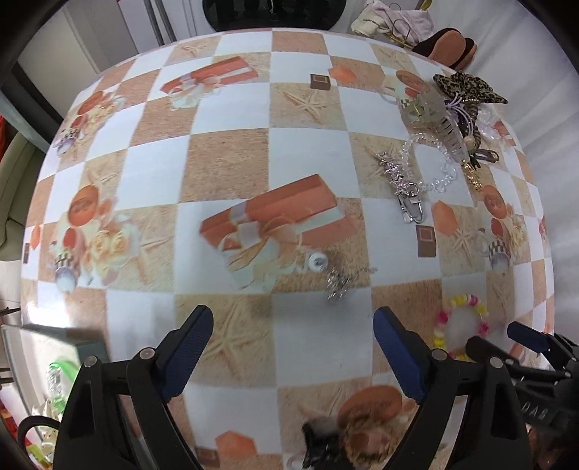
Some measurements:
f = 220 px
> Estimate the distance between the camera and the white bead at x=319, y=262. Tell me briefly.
The depth is 14.5 centimetres.
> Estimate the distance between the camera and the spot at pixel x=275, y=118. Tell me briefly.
The depth is 16.4 centimetres.
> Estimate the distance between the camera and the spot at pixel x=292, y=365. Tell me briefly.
The depth is 13.0 centimetres.
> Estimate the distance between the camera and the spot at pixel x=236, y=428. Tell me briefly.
The depth is 11.7 centimetres.
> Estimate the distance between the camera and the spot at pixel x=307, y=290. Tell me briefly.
The depth is 14.1 centimetres.
